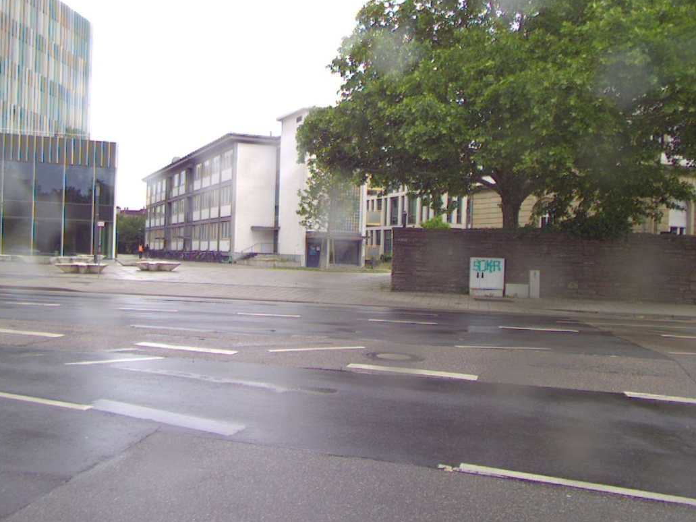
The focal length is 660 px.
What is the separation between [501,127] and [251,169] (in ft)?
138

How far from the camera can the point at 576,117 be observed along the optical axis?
19.7m

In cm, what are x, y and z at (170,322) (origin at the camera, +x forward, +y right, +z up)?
(1027, -282, -95)

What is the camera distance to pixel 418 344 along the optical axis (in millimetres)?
9350

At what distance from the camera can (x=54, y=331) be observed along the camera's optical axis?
8.79m

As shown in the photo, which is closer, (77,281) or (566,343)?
(566,343)

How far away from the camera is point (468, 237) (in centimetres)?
2554

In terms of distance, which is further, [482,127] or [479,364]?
[482,127]

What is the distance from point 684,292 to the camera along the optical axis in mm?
25213

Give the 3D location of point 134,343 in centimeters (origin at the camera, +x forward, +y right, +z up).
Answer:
(819, -272, -102)

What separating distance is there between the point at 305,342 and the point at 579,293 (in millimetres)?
17507

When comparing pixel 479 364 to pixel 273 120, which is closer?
pixel 479 364

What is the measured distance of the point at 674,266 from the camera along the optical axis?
25198 millimetres

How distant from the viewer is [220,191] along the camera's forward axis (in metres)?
61.8

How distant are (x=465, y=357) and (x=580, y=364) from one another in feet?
4.31

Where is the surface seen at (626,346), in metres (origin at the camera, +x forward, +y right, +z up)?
(10.26, 3.88, -1.16)

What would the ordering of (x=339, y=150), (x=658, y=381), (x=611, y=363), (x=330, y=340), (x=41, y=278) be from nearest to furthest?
(x=658, y=381), (x=611, y=363), (x=330, y=340), (x=41, y=278), (x=339, y=150)

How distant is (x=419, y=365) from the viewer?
7912mm

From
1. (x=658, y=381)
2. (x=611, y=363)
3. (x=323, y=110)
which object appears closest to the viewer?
(x=658, y=381)

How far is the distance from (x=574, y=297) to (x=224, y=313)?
1454cm

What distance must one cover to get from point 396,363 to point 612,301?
16.0m

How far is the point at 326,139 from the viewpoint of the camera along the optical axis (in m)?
30.1

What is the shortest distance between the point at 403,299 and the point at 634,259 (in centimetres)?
953
